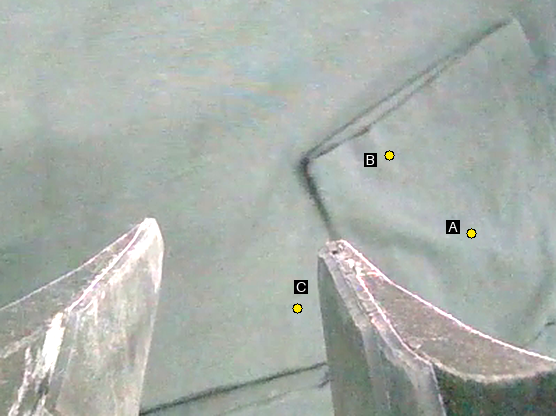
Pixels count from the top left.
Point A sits 33 cm from the camera.
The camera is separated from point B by 29 cm.
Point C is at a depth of 26 cm.
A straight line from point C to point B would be 10 cm long.
